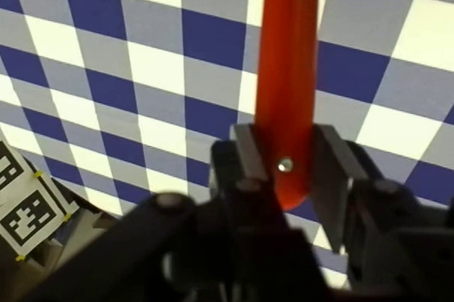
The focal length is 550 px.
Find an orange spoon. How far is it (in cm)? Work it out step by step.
Pixel: (291, 25)
Opposite edges: (262, 18), (317, 21)
Apparent size = √((317 - 262)² + (21 - 18)²) = 55 px
True size ≈ 1.6 cm
Distance from the camera = focal length · true size / apparent size = 550 · 1.6 / 55 = 16.0 cm
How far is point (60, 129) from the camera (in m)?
0.524
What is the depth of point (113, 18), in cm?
36.5
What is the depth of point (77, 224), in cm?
223.5
